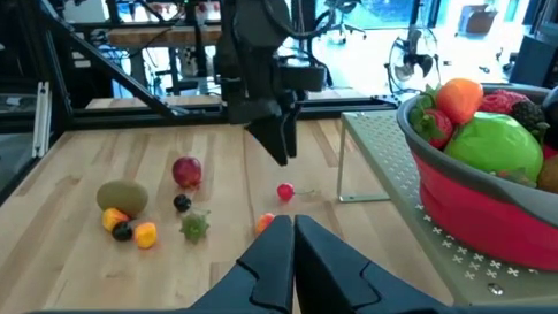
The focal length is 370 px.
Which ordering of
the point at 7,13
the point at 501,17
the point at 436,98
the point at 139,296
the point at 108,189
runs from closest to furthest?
the point at 436,98
the point at 139,296
the point at 108,189
the point at 7,13
the point at 501,17

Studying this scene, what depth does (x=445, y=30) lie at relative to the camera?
3.679 meters

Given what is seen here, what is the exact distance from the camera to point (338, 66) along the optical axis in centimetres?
352.4

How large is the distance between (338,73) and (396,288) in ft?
11.607

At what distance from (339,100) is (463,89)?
0.592 meters

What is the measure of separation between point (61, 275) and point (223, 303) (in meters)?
0.452

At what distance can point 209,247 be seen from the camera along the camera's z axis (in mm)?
469

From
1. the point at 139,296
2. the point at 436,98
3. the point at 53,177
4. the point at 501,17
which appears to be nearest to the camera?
the point at 436,98

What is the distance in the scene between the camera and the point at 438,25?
3.670m

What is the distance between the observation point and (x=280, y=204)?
21.74 inches

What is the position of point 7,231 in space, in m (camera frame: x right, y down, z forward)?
(-0.368, 0.101, 0.487)

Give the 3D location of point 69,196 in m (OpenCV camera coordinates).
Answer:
(-0.323, 0.060, 0.562)

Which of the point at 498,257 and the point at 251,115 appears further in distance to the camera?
the point at 251,115

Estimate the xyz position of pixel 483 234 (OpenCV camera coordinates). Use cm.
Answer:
(13.7, 5.2, 25.2)

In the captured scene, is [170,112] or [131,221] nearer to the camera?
[131,221]

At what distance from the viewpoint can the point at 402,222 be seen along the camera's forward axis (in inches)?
20.37

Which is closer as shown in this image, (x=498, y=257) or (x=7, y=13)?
(x=498, y=257)

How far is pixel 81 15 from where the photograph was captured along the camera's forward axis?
6.041 feet

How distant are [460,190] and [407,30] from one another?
3629mm

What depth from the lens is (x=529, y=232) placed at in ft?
0.753

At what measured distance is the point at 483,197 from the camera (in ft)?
0.747

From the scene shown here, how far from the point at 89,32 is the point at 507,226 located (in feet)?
6.137

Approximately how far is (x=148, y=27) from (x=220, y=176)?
4.603 feet
